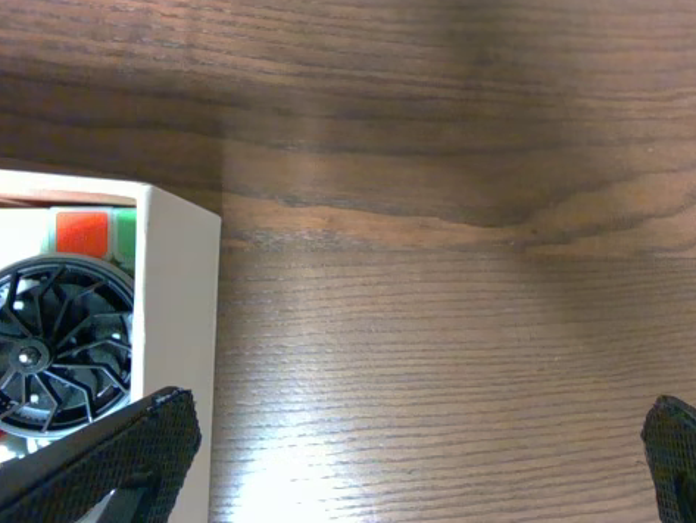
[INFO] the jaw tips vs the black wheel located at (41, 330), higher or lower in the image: lower
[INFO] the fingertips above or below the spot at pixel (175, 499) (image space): above
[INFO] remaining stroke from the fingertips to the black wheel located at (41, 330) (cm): 3.7
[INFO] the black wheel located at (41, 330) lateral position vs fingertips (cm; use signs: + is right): -10.3
